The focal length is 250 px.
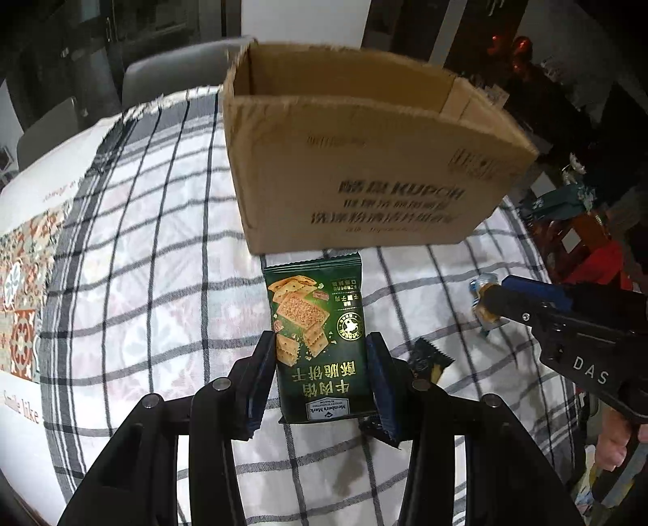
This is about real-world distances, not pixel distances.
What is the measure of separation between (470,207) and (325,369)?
0.185 meters

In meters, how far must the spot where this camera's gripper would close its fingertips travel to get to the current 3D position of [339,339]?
0.017

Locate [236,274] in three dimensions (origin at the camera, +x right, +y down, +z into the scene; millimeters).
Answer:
(-76, -1, 213)

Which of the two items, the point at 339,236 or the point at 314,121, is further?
the point at 339,236

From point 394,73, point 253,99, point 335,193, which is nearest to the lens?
point 253,99

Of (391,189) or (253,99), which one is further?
(391,189)

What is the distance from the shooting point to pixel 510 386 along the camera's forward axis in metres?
0.190

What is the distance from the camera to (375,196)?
167mm

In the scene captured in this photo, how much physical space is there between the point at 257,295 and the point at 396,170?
146 mm

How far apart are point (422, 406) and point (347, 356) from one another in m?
0.051

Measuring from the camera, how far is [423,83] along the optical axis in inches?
7.75

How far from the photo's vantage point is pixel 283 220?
0.589 ft

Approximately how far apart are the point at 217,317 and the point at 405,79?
0.990 ft

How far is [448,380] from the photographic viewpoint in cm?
19.3

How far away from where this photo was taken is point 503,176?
0.148 metres

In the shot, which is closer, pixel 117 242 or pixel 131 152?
pixel 117 242

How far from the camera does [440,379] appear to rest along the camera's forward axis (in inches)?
7.57

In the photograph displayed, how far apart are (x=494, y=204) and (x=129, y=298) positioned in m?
0.361

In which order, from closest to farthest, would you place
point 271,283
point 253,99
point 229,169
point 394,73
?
point 253,99 < point 271,283 < point 394,73 < point 229,169

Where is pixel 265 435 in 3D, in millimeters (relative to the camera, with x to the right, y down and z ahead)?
(-42, 123, 160)

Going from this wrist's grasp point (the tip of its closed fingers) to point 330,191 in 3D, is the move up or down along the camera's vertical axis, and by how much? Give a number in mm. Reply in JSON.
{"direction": "up", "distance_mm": 89}

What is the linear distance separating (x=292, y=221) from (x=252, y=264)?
0.207 ft

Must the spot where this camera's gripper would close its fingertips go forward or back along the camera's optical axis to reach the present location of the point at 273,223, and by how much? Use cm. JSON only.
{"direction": "forward", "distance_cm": 5.1}

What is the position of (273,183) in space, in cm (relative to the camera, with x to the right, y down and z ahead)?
(-2.9, -5.6, 14.2)

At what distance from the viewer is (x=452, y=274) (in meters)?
0.242

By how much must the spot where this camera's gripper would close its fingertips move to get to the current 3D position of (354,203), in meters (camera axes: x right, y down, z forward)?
(0.024, -0.086, 0.042)

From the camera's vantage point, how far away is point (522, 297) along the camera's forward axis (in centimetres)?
11.1
